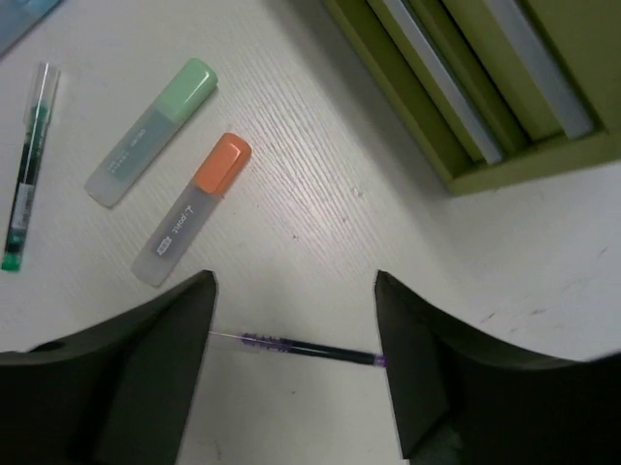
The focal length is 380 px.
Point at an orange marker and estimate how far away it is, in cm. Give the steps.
Location: (156, 261)
Opposite edges: (142, 280), (241, 139)
Size in the image = sqrt((241 - 142)^2 + (280 - 139)^2) = 172 px
True size: about 11.9 cm
Depth = focal length * true size / size in the image = 380 * 11.9 / 172 = 26.3 cm
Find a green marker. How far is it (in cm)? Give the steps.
Location: (37, 115)
Opposite edges: (6, 269), (48, 64)
Size in the image = sqrt((48 - 6)^2 + (269 - 64)^2) = 209 px
True size: about 14.3 cm
Depth = focal length * true size / size in the image = 380 * 14.3 / 209 = 26.0 cm
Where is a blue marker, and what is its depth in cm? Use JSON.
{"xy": [20, 15], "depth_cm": 24.7}
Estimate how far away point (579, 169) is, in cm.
17.9
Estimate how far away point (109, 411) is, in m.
0.071
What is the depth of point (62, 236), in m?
0.259
